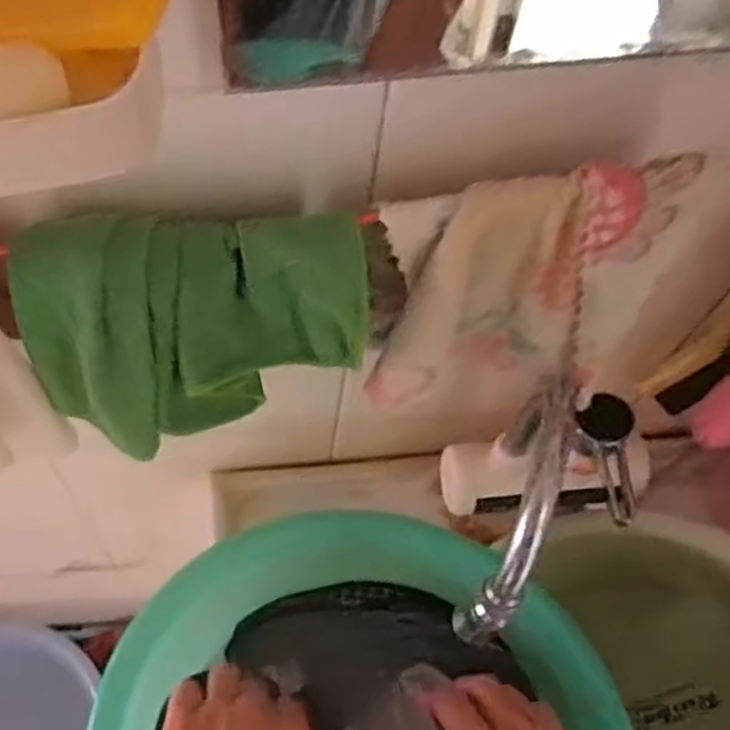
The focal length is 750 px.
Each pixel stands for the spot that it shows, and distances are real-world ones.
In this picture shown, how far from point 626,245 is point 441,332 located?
94 mm

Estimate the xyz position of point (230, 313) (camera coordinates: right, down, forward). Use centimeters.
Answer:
(-7.1, -2.4, 39.0)

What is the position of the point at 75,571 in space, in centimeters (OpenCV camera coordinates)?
(-37.2, 26.4, 89.1)

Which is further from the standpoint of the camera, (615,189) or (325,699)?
(325,699)

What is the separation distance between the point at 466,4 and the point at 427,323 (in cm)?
44.8

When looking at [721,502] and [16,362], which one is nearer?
[16,362]

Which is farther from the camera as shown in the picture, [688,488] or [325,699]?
[688,488]

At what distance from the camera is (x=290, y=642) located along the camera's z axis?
0.583 metres

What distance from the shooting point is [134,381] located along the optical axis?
0.389m

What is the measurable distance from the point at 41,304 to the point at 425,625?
0.393m

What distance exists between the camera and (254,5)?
32.98 inches

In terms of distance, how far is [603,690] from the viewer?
508mm

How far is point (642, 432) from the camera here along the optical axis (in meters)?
0.636

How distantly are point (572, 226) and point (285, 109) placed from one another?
0.148 meters

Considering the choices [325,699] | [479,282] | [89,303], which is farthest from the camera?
[325,699]

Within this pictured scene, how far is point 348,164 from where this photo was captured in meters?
0.400

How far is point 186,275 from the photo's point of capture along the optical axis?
374 millimetres

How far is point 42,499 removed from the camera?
2.710ft

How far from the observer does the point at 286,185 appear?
395mm

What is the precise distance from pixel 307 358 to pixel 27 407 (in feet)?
0.521

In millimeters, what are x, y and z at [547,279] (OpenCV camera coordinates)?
(91, -40, 431)

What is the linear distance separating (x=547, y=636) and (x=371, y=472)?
0.737 feet

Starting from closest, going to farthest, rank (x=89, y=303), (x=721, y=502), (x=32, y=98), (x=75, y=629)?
(x=32, y=98), (x=89, y=303), (x=721, y=502), (x=75, y=629)
